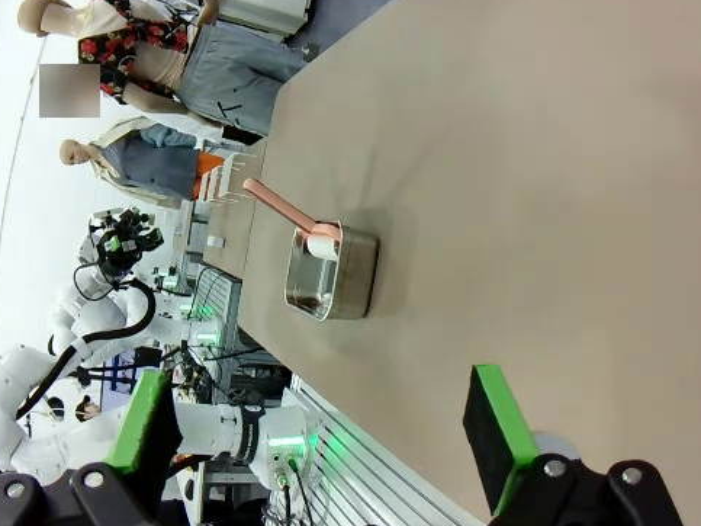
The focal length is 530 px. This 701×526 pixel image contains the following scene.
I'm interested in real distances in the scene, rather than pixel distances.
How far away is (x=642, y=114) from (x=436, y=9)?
36.7 centimetres

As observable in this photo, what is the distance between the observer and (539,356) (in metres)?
0.386

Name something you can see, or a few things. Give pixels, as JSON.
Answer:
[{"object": "pan", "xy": [334, 273]}]

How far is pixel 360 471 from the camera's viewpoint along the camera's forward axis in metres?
0.883

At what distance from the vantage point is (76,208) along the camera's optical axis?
4.249m

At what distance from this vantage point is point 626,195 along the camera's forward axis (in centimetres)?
33.1

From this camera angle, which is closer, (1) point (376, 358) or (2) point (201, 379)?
(1) point (376, 358)

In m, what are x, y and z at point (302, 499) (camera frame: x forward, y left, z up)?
(1.048, 0.099, -0.506)

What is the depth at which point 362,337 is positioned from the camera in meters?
0.651

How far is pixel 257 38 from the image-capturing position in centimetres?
166.4

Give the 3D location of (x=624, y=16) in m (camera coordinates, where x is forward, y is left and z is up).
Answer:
(0.338, -0.215, 0.188)

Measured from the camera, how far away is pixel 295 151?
102.6 centimetres

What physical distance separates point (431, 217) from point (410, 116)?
15.0cm

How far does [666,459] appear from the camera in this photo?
0.873ft

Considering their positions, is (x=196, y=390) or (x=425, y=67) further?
(x=196, y=390)

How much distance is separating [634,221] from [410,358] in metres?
0.290

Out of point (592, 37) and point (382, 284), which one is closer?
point (592, 37)

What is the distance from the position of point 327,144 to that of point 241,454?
2.168 ft
